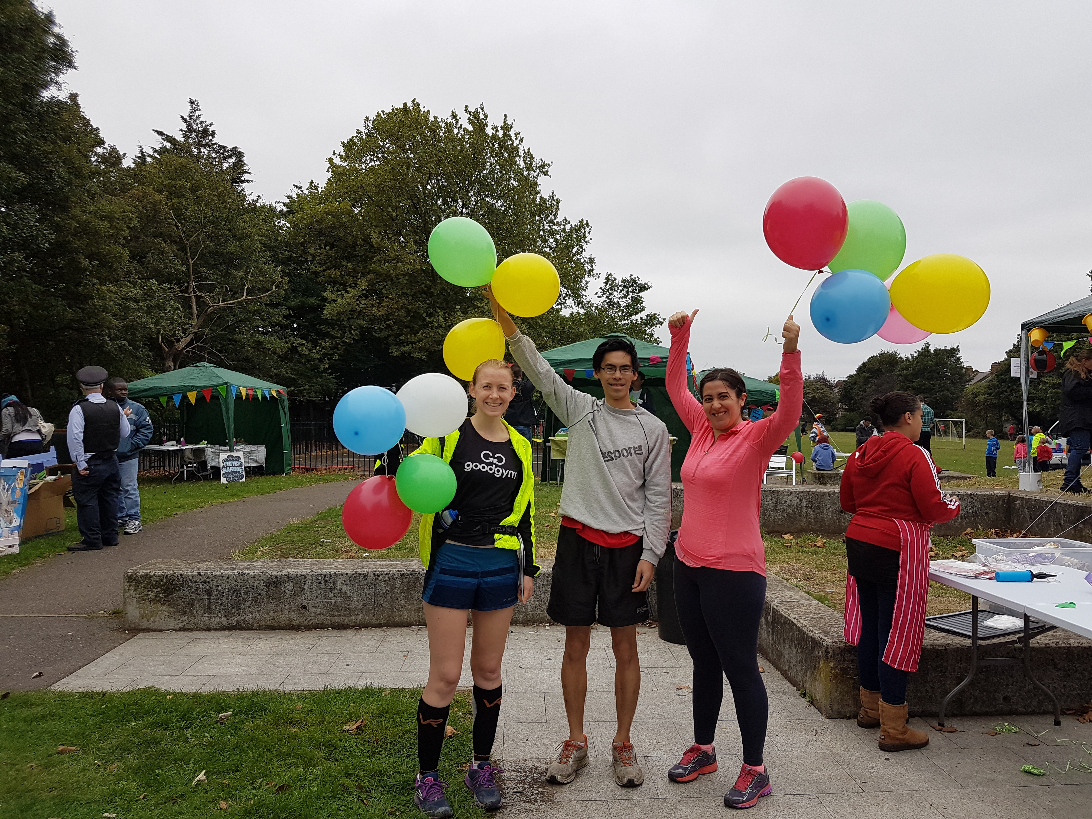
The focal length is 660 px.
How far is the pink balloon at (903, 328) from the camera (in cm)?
309.8
